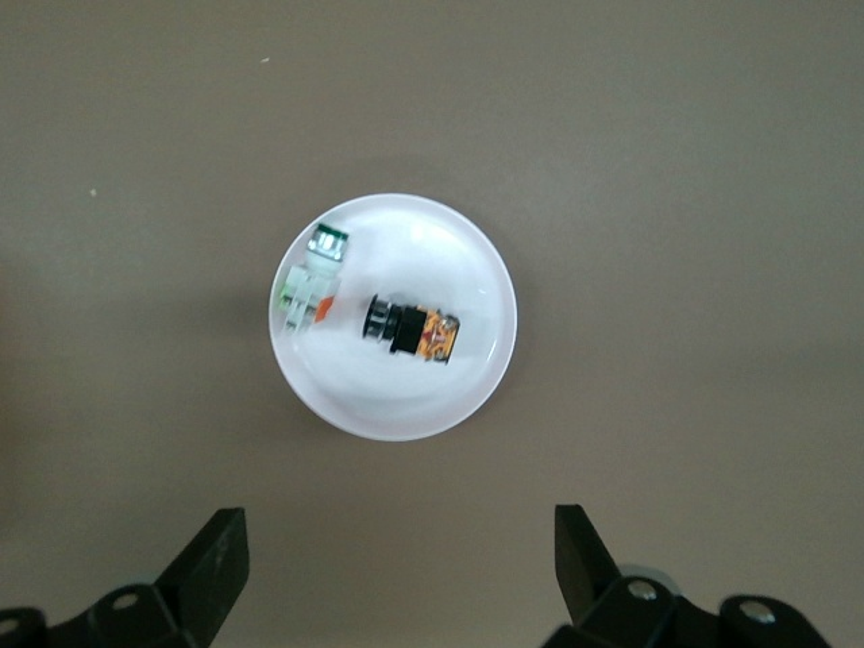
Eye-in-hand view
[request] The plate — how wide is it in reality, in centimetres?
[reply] ~18.3 centimetres
